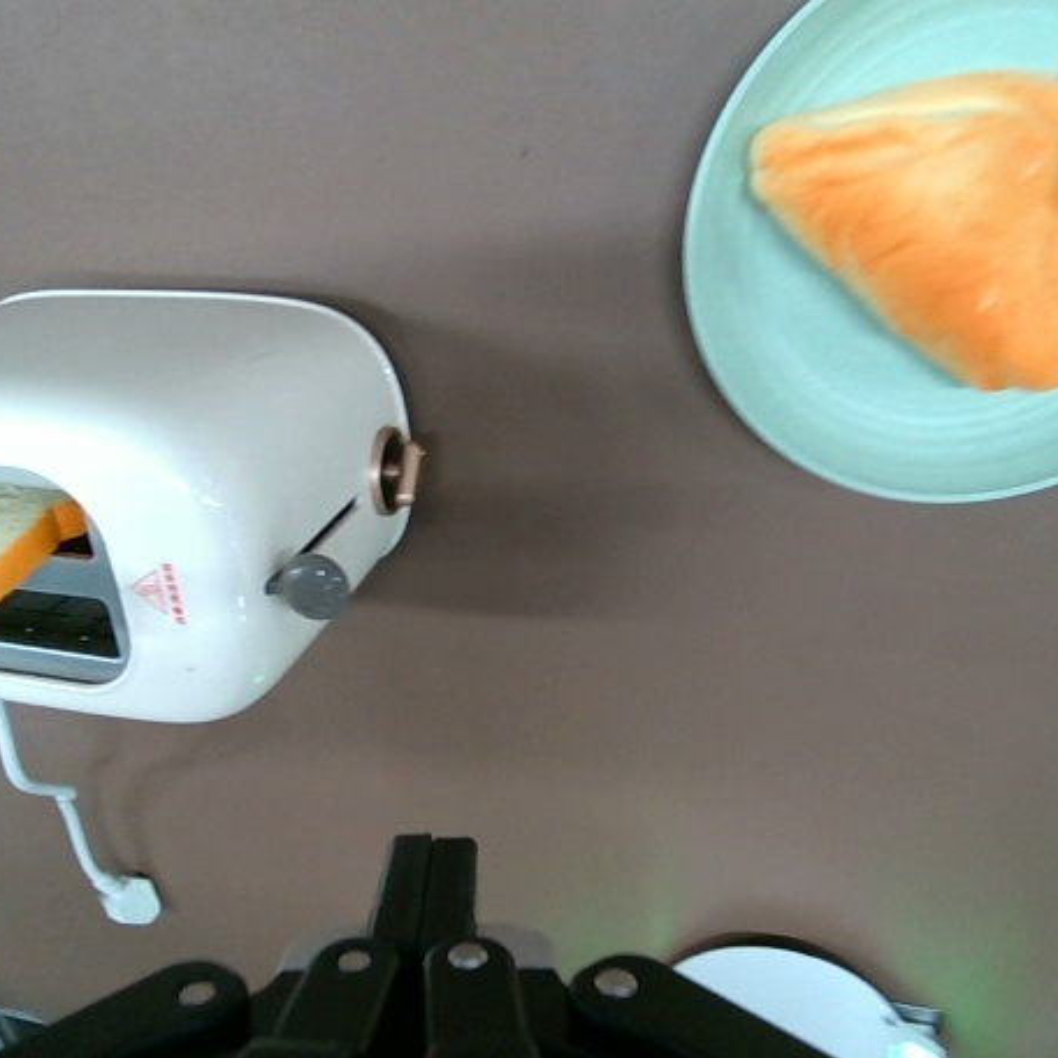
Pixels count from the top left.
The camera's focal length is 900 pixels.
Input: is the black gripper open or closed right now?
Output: the gripper is closed, with its fingertips together.
Input: Estimate the button at (309, 583)'s real width, not how big it looks in the image. (in cm) Just the number.
Output: 2.4
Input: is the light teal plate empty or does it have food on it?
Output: it has a piece of bread on it.
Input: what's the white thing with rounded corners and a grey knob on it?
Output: it's a toaster.
